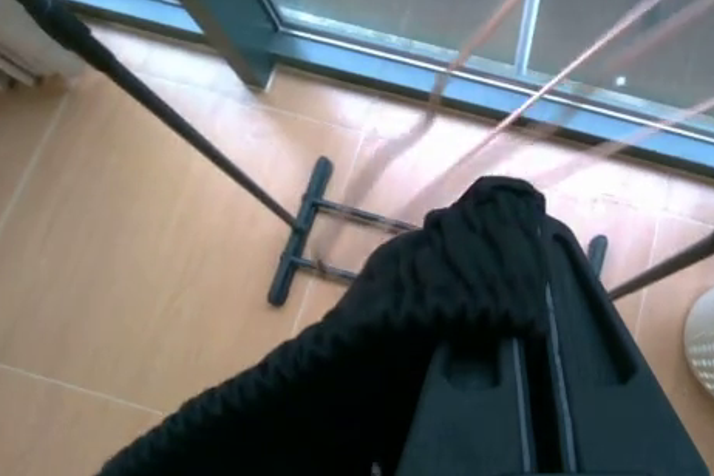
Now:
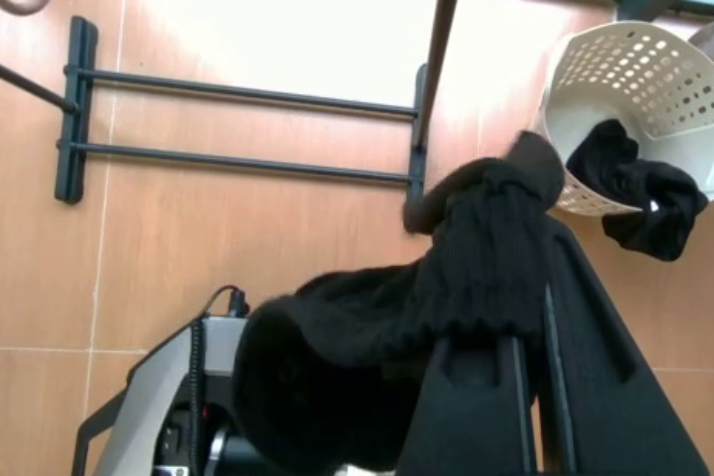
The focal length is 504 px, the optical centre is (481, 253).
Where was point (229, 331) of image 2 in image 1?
hidden
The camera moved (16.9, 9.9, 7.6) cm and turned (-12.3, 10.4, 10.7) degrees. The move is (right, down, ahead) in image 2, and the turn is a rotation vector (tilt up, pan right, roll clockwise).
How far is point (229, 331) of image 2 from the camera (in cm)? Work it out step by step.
In image 1: hidden, so can't triangulate
Estimated depth: about 87.6 cm
